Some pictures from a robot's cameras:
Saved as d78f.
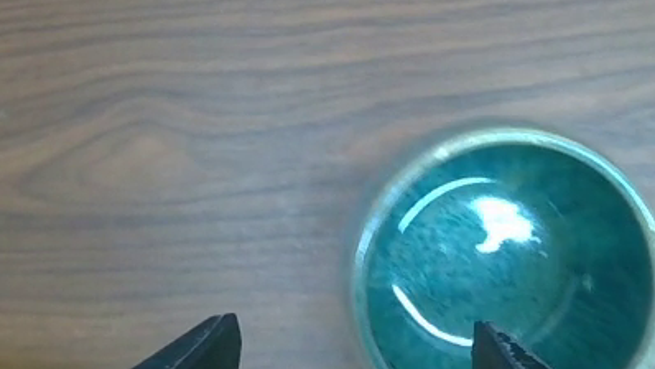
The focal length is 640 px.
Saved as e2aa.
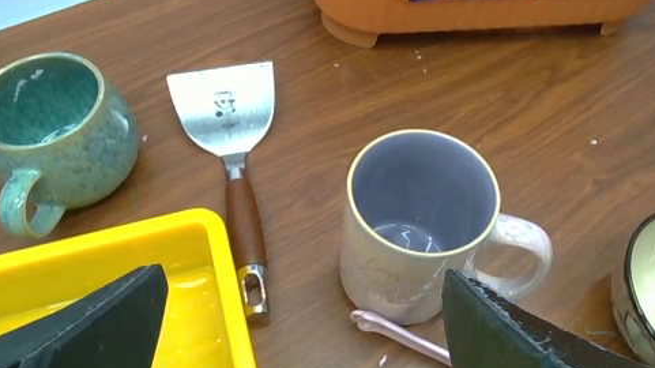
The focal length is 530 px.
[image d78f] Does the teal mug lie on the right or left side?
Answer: Right
